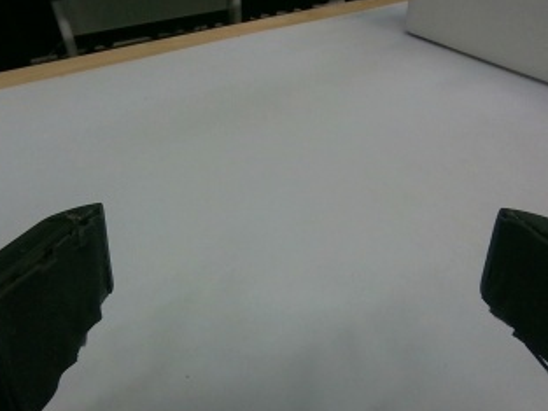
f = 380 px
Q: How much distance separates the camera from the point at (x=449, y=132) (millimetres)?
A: approx. 301 millimetres
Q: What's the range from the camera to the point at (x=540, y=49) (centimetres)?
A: approx. 35.6 centimetres
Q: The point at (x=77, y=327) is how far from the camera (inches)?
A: approx. 2.9 inches
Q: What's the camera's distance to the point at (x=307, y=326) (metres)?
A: approx. 0.173 metres
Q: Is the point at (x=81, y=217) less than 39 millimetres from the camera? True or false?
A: false
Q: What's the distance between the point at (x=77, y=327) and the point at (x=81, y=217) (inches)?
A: approx. 0.9 inches
